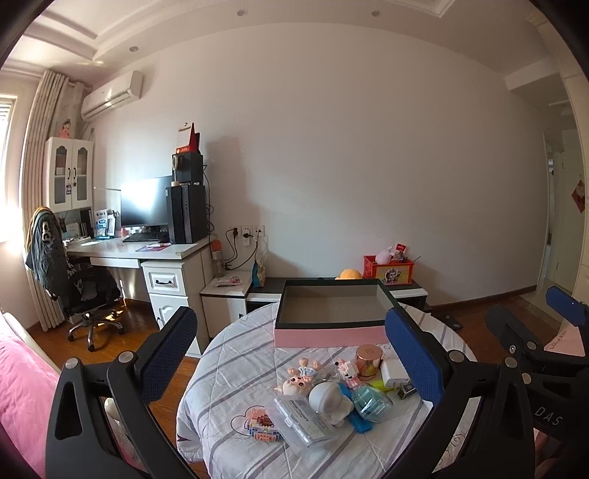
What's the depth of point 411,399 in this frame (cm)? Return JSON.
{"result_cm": 25.5}
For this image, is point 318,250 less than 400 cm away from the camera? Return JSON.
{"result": true}
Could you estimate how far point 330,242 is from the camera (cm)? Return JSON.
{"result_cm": 160.6}
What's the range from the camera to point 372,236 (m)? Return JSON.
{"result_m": 1.586}
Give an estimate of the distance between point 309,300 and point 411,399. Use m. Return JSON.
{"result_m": 0.403}
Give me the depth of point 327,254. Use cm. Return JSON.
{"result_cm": 162.3}
